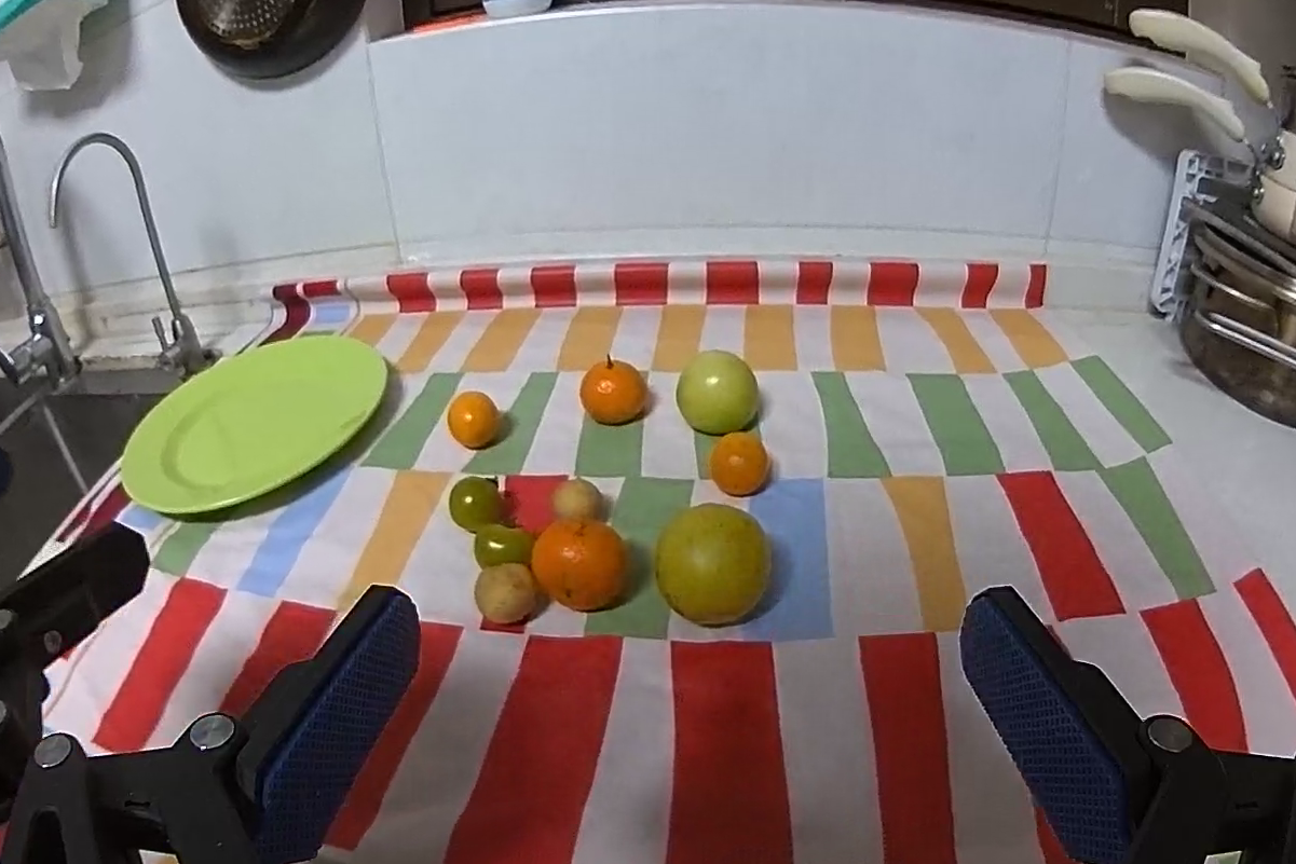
How wide must the gripper open to fit around the yellow-green round fruit at pixel (713, 553) in cm? No need to be exact. Tell me briefly.
Answer:
5 centimeters wide.
I need the actual distance from the green apple at pixel (720, 393) to the green plate at pixel (270, 412), not the on-screen one. In cm, please. No need to be exact. Answer in a sentence.
Answer:
My estimate is 33 centimeters.
Who's farther from the camera here, the green apple at pixel (720, 393) or the yellow-green round fruit at pixel (713, 553)? Tell me briefly.
Answer:
The green apple.
Of the small orange at pixel (575, 558) and the green plate, which is a longer way from the camera? Answer in a sentence.
Answer:
I'd go with the green plate.
